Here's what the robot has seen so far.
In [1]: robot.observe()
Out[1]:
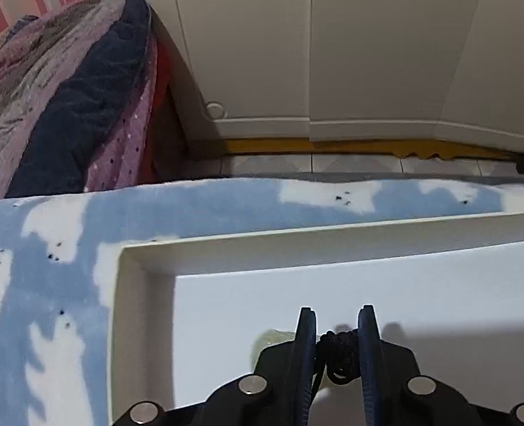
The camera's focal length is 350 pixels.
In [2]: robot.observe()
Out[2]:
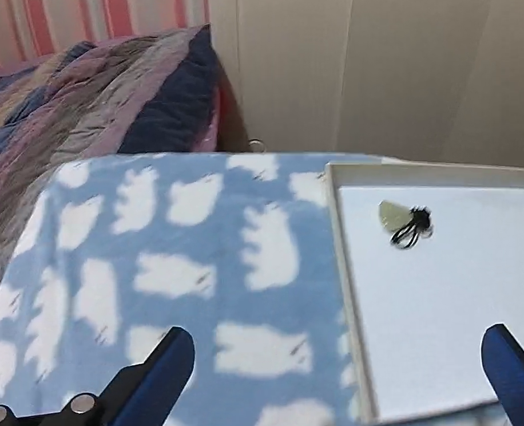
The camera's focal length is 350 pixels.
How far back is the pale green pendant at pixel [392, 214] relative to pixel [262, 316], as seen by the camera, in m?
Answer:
0.047m
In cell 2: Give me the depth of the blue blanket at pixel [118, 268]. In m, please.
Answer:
0.316m
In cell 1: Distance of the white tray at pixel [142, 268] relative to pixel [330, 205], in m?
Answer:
0.102m
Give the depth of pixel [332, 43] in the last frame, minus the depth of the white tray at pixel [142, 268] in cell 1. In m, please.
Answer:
0.755m
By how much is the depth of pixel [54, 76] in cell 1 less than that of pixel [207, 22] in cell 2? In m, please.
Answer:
0.797m
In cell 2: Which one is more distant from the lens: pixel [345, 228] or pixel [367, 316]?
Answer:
pixel [345, 228]
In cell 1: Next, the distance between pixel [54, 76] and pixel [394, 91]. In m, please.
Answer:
0.870m
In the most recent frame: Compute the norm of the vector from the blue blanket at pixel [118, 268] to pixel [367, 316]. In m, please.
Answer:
0.231m
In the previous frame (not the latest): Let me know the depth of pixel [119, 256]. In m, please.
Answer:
0.152m
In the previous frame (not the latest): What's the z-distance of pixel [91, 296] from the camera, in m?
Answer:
0.171m
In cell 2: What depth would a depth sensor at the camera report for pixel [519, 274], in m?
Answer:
0.279m
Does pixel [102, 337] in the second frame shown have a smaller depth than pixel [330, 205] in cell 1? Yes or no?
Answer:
no
